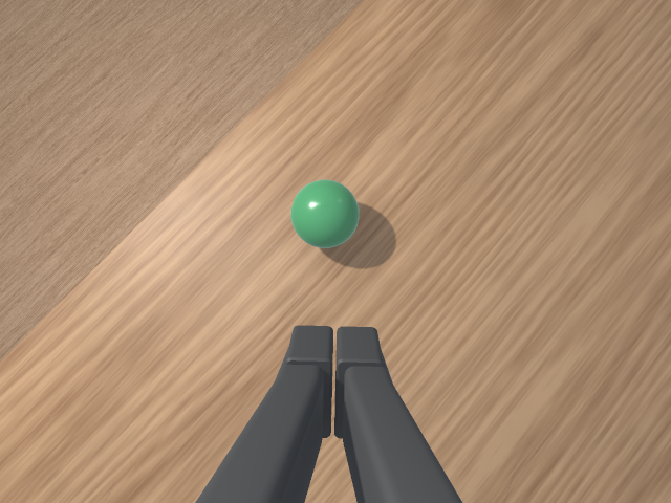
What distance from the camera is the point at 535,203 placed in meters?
0.406

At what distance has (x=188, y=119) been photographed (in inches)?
45.95

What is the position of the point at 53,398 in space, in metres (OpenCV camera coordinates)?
(-0.283, 0.148, 0.389)

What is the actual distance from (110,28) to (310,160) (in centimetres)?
123.6

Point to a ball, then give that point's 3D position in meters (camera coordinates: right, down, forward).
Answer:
[324,214], at (-0.010, -0.033, 0.346)

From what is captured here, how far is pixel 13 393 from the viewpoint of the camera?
39.1 centimetres

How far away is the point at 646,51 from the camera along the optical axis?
1.428 ft

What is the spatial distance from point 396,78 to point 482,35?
0.373ft

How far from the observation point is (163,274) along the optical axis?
409 mm

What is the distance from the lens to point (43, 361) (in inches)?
15.61

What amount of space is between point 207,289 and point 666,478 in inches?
18.41

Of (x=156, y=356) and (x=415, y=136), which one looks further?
(x=415, y=136)

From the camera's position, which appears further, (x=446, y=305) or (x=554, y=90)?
(x=554, y=90)

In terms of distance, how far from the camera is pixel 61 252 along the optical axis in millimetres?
1102

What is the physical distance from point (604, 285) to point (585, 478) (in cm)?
18.1

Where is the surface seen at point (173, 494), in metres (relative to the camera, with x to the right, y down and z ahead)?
(-0.153, 0.230, 0.367)

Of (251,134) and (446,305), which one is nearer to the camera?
(446,305)

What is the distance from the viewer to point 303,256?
406 millimetres
